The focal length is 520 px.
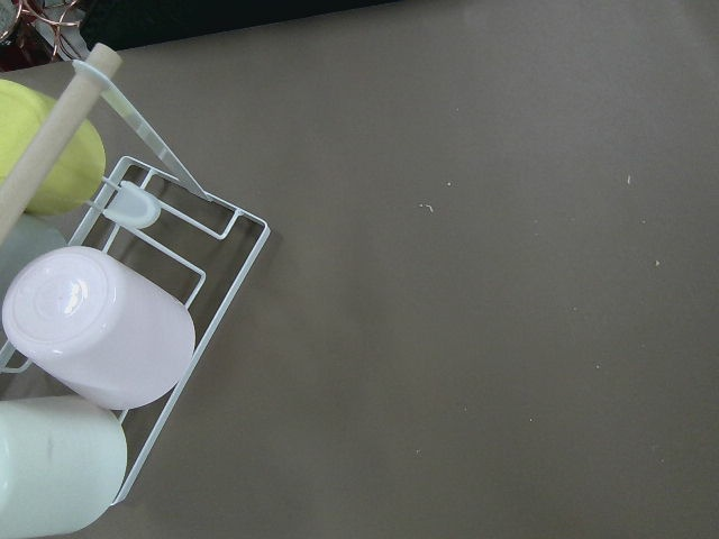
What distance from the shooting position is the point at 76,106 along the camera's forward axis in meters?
0.25

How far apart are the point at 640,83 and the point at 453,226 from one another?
0.21 metres

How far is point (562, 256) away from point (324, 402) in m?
0.22

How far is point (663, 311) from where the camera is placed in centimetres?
40.3

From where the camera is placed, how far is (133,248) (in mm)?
408

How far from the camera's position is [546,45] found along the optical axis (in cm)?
45.2

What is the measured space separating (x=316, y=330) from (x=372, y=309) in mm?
46

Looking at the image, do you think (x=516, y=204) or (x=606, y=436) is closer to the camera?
(x=606, y=436)

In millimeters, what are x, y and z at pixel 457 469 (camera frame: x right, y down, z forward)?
(71, 143, 377)

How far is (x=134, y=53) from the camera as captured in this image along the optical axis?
448 mm

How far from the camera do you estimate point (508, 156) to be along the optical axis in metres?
0.43

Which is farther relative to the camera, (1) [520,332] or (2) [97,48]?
(1) [520,332]

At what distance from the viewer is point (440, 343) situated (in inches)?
15.61

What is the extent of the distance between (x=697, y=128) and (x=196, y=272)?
0.43 m

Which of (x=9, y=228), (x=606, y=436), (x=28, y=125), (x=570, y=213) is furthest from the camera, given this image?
(x=570, y=213)

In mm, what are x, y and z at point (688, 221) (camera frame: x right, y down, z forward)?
(263, -41, 418)

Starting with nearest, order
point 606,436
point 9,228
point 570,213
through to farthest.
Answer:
point 9,228
point 606,436
point 570,213

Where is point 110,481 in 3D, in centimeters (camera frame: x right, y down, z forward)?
(-13.5, 11.3, 28.3)

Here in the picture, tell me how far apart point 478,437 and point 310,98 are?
302mm

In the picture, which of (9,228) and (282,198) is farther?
(282,198)

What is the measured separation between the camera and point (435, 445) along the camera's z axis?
38.1 cm

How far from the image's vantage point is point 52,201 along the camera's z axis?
31.0cm

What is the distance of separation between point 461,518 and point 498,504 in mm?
28
